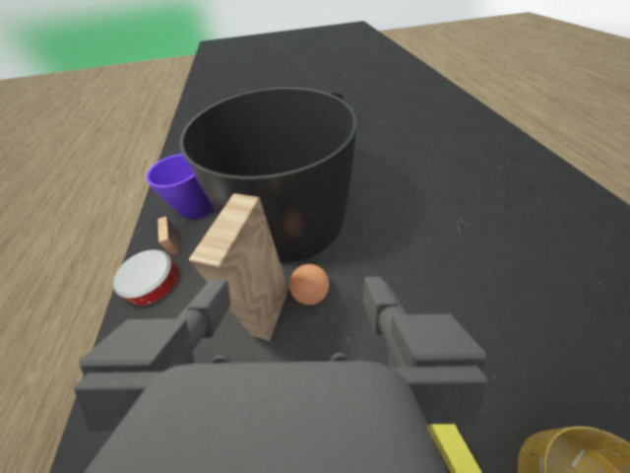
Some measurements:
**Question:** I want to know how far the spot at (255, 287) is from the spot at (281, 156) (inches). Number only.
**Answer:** 13

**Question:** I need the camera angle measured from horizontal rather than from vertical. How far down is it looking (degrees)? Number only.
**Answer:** 51

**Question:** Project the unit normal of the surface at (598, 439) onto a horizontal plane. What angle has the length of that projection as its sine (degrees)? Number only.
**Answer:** 86

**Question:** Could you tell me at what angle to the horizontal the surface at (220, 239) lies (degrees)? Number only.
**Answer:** 0

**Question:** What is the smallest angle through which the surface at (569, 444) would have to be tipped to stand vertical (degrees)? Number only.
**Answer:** 90

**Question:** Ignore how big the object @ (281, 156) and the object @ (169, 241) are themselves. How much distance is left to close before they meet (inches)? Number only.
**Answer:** 4

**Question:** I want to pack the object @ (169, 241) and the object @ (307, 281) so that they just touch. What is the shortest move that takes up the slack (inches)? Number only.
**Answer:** 9

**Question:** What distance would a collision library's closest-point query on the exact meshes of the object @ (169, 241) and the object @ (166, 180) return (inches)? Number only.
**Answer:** 1

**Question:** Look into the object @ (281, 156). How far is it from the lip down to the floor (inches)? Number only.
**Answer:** 7

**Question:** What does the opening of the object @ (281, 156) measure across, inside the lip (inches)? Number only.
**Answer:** 9

